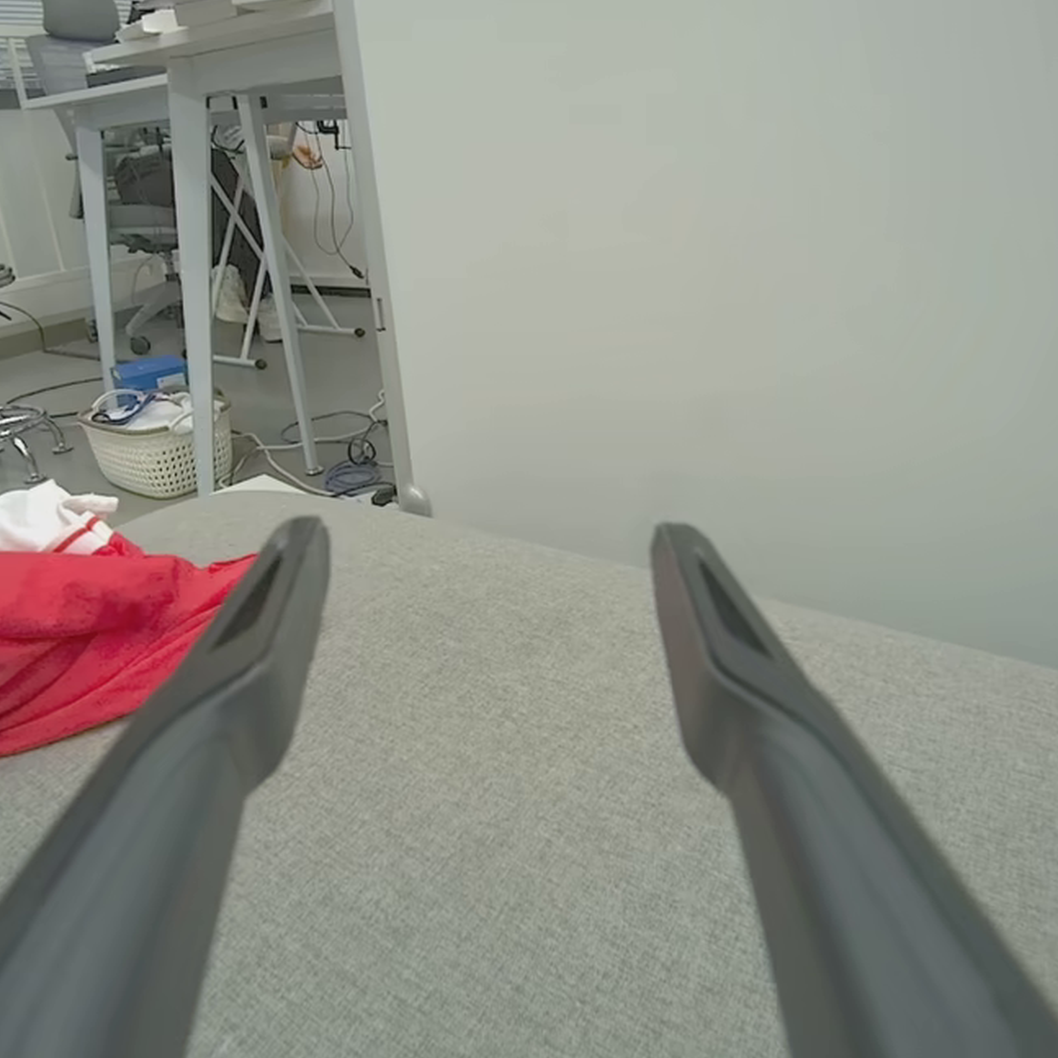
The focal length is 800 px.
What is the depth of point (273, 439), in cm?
186.7
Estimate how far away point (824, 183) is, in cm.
54.0
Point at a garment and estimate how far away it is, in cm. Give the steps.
Position in the image: (8, 646)
Edges: (32, 553), (75, 732)
Span in pixels = sqrt((75 - 32)**2 + (732 - 553)**2) = 184 px
True span ~ 8.5 cm
Depth = focal length * true span / span in pixels = 800 * 8.5 / 184 = 37.0 cm
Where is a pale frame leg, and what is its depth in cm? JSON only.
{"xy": [291, 355], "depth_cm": 158.6}
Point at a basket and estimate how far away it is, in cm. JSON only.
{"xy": [146, 458], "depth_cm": 156.0}
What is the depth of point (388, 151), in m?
0.759
